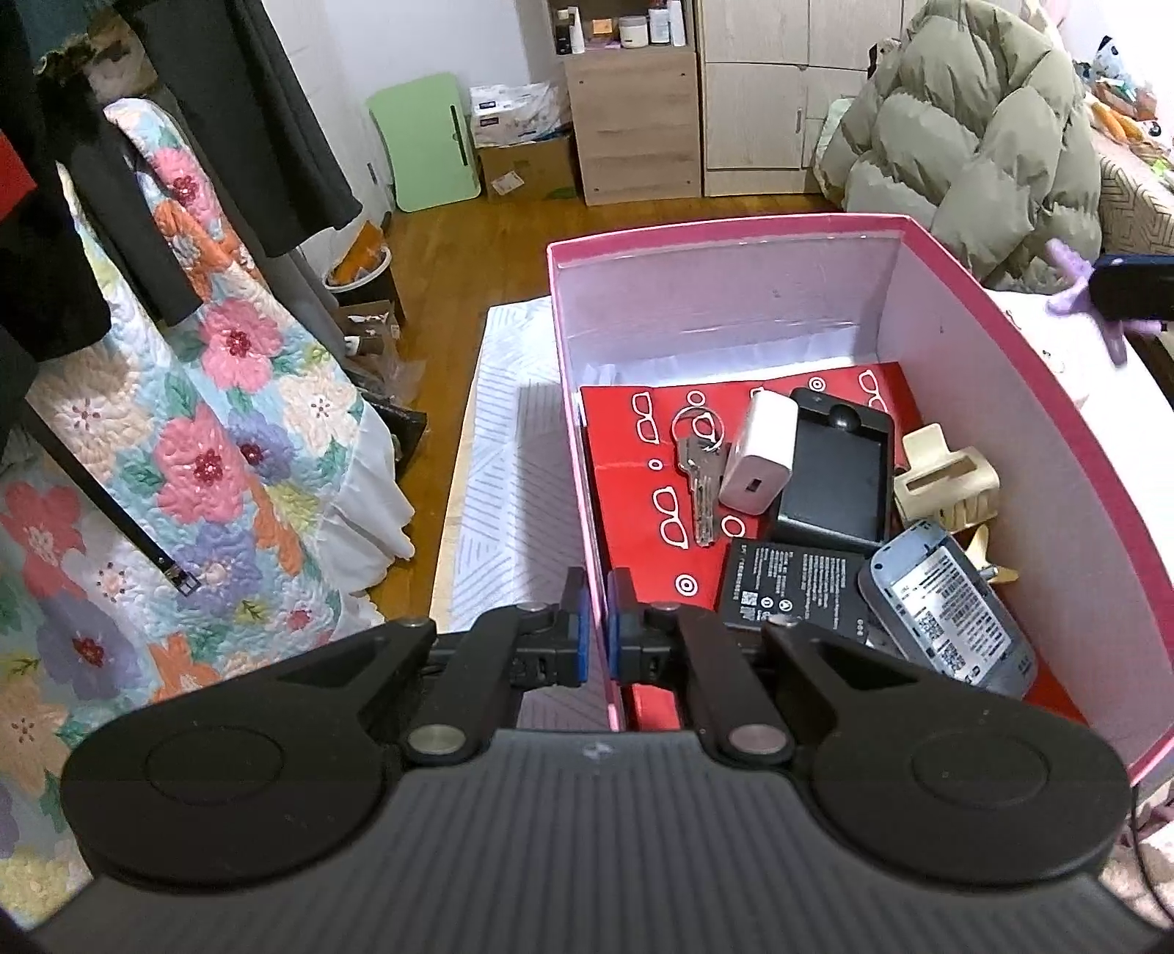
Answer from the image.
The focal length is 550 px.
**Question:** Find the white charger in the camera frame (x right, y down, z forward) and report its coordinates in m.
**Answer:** (0.068, 0.003, 0.216)

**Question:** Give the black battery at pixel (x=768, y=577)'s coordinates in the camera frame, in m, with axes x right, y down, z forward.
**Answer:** (0.072, 0.050, 0.211)

